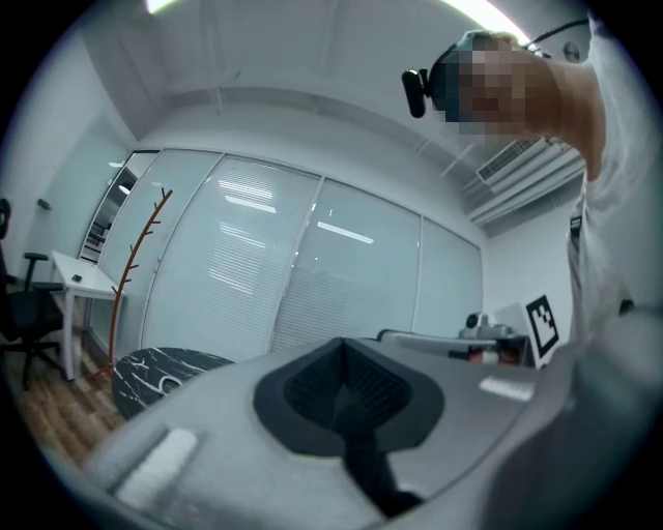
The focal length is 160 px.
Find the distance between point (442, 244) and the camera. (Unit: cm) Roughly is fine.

151

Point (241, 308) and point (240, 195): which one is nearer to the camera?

point (241, 308)

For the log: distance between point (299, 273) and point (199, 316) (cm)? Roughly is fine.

84

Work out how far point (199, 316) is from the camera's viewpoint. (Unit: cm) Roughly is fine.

91

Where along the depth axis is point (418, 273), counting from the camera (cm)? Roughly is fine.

135

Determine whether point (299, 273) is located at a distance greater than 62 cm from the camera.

Yes

